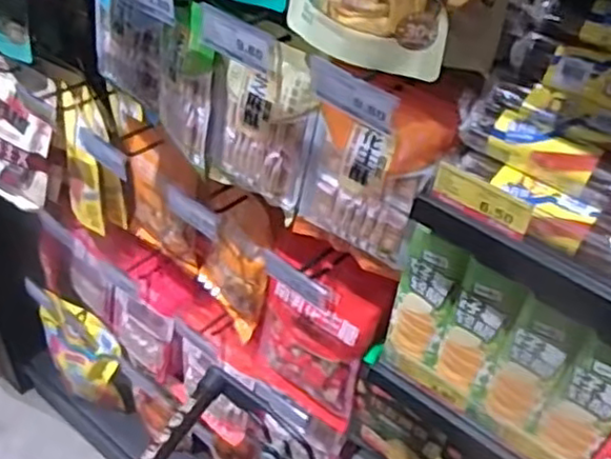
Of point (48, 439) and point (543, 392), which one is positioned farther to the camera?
point (48, 439)

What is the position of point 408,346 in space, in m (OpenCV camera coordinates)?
(0.121, 0.138, 0.825)

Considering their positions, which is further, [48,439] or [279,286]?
[48,439]

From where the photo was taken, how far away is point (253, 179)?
868 millimetres

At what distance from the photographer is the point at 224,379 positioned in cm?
88.4

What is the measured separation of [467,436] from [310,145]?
15.36 inches

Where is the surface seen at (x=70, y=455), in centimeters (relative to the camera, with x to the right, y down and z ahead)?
(-63.1, 60.8, 183.5)

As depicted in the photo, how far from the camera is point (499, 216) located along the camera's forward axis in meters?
0.624

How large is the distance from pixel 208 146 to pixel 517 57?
16.83 inches

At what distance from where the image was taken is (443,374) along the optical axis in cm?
80.2

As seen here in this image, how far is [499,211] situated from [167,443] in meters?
0.468

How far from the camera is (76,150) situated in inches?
47.25

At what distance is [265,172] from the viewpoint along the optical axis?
2.800 feet

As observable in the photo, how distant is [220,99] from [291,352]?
0.391 meters

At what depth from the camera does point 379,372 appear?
0.869 meters

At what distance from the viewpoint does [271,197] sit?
2.844ft

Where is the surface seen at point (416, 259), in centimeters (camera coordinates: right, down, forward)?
(11.9, 3.2, 74.7)

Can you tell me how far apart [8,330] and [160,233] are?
792 mm

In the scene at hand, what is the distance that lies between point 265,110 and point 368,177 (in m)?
0.149

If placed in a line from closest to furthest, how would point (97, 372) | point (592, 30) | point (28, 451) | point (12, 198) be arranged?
point (592, 30), point (12, 198), point (97, 372), point (28, 451)

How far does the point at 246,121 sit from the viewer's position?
2.727ft

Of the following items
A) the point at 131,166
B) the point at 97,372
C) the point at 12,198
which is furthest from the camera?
the point at 97,372

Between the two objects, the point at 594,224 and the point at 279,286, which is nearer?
the point at 594,224
